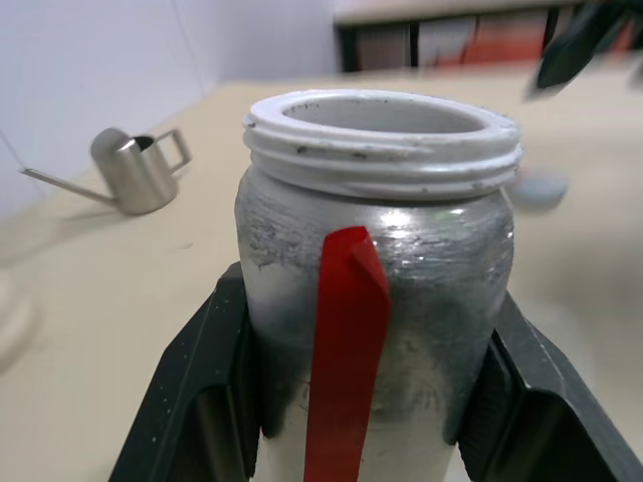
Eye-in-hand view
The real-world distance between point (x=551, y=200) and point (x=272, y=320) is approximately 34.9 cm.
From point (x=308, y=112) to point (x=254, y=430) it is 5.7 cm.
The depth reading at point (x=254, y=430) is 6.9 cm.
